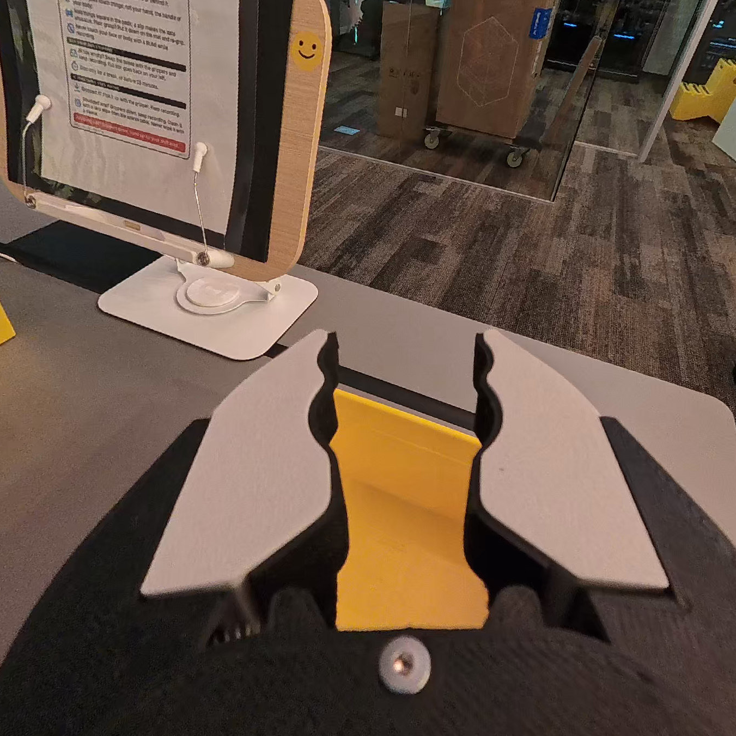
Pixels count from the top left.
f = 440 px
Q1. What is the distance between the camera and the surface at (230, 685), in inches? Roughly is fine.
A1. 2

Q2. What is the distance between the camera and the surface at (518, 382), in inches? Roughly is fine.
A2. 4

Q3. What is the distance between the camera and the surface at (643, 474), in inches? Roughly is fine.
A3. 3

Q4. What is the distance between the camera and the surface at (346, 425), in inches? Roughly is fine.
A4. 14

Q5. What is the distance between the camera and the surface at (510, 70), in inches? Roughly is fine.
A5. 96

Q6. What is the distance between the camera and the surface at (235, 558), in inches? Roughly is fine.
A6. 3

